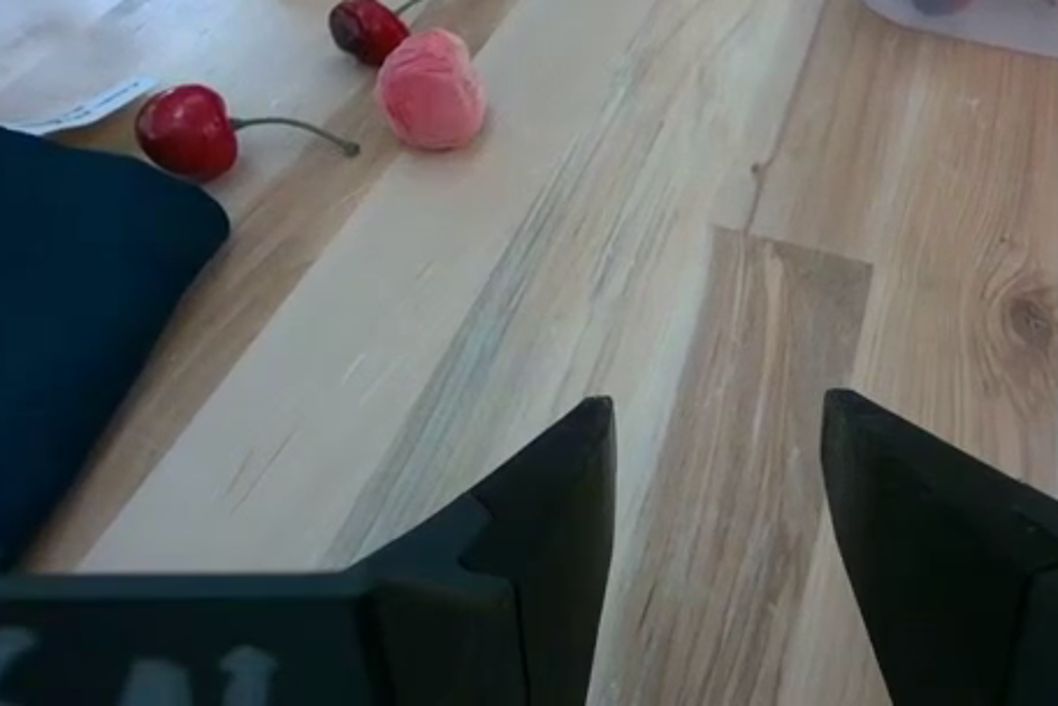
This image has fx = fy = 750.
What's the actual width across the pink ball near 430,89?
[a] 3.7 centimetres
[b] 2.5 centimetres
b

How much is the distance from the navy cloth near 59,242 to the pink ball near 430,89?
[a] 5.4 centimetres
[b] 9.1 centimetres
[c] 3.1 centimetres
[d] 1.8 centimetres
b

